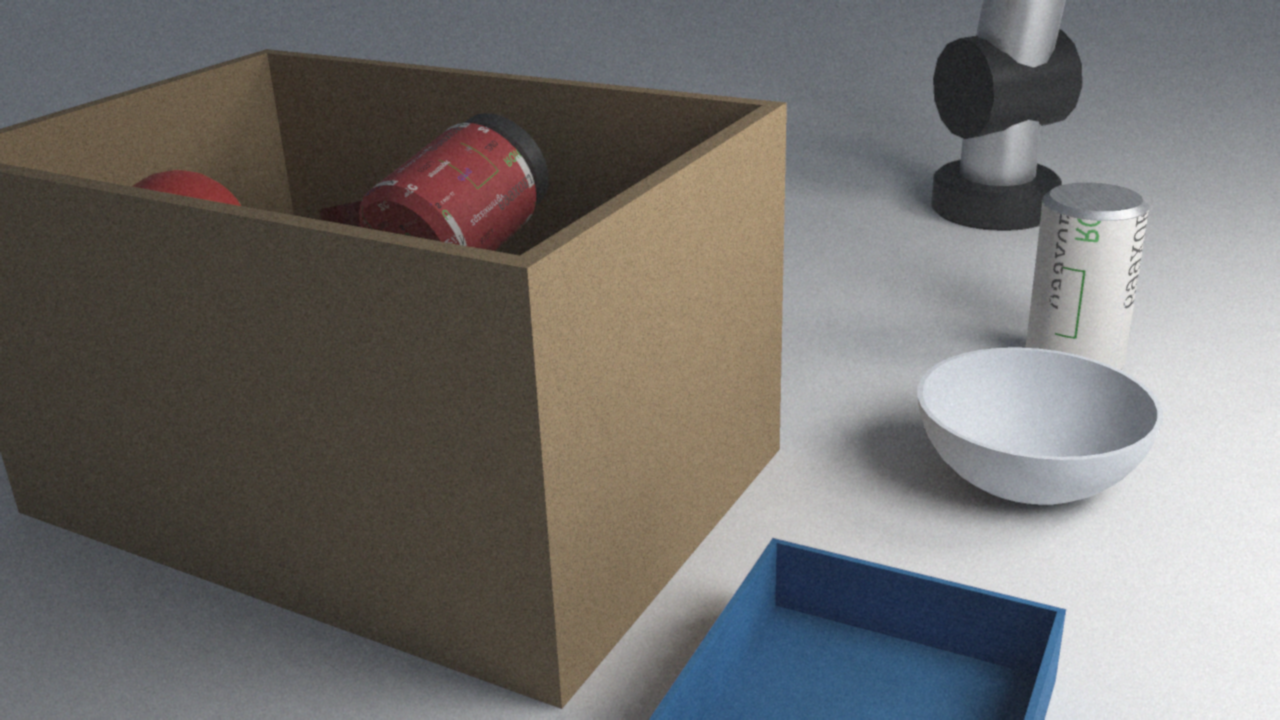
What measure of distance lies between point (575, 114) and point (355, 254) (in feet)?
0.83

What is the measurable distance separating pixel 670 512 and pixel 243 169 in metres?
0.40

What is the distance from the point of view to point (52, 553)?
70.5cm

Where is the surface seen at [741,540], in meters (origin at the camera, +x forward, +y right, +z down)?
(0.694, 0.056, 0.100)

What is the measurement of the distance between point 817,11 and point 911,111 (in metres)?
0.60

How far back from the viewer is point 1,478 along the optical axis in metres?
0.78

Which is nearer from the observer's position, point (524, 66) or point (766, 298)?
point (766, 298)

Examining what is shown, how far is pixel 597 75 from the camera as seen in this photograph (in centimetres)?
166.6

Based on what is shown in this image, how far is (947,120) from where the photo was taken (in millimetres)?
1112

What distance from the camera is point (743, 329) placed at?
68.9 cm

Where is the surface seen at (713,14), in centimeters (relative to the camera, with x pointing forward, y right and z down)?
(200.5, 11.8, -55.5)

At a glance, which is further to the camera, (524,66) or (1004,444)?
(524,66)

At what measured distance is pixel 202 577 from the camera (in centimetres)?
67.7

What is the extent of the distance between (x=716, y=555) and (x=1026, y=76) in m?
0.58

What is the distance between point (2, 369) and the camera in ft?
2.26

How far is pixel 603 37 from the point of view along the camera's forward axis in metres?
1.88

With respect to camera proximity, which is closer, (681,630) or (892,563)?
(681,630)
